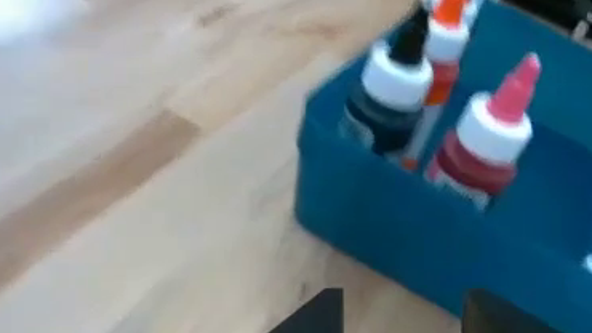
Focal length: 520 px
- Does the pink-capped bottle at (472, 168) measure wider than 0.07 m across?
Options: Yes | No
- No
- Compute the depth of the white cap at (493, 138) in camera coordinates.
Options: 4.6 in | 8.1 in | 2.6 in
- 8.1 in
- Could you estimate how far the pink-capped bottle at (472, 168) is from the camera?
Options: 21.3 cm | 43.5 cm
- 21.3 cm
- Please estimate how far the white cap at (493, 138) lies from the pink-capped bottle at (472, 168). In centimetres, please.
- 1.5 cm
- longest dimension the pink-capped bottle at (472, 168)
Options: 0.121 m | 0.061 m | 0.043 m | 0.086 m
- 0.061 m
